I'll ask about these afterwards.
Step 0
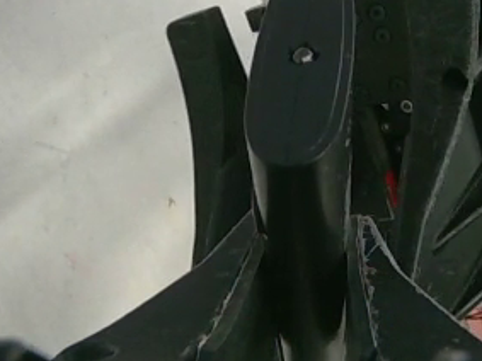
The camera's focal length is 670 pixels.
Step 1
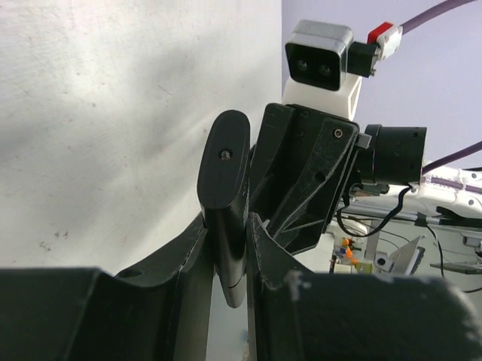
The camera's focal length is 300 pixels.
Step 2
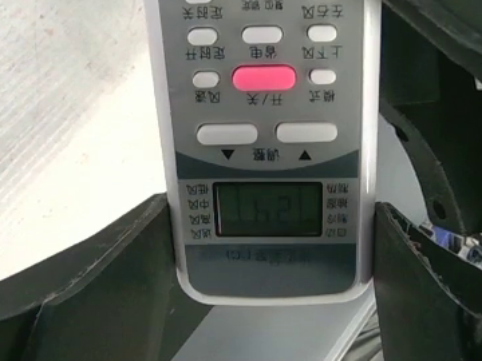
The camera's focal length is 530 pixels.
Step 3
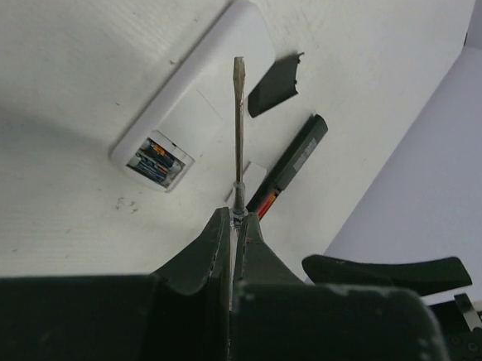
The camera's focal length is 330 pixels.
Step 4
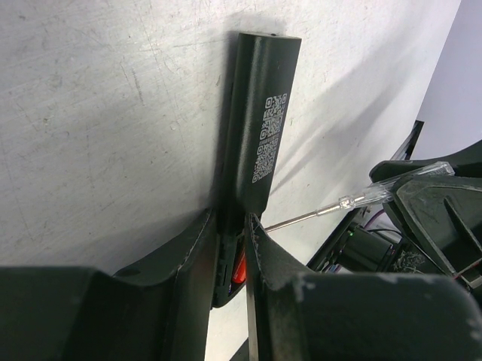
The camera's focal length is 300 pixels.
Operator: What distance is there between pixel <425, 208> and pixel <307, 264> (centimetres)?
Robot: 21.3 cm
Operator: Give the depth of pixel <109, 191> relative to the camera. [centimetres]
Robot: 10.0 cm
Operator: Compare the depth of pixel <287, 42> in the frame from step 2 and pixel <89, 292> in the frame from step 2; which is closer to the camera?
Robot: Pixel <89, 292> in the frame from step 2
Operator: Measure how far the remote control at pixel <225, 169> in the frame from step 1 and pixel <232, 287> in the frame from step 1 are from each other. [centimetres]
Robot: 7.6 cm
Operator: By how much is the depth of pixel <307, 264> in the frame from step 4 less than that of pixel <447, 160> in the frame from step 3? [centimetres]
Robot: 38.4 cm
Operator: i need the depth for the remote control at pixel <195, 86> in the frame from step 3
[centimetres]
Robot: 19.5 cm
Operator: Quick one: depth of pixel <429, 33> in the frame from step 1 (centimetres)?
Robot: 61.5 cm
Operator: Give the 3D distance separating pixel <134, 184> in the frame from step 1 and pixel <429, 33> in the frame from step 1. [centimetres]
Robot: 67.8 cm
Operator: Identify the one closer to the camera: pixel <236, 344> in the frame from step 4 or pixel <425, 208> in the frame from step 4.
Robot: Pixel <425, 208> in the frame from step 4
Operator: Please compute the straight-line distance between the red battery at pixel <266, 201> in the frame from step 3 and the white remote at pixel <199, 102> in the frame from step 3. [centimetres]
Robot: 18.6 cm
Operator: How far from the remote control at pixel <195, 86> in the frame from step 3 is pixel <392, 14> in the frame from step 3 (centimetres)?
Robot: 31.1 cm
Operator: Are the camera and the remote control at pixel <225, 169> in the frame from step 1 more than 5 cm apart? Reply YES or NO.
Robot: YES
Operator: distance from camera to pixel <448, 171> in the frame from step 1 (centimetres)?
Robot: 37.2 cm
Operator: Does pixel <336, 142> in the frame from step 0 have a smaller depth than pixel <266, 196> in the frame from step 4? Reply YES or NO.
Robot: YES
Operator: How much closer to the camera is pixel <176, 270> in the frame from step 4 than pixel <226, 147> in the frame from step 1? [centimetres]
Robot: 2.3 cm
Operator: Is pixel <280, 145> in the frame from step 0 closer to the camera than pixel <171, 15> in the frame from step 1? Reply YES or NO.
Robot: YES
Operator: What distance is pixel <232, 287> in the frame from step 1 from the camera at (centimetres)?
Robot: 14.6 cm
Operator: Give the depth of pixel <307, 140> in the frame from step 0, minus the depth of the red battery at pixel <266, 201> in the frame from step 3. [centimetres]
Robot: -27.8 cm
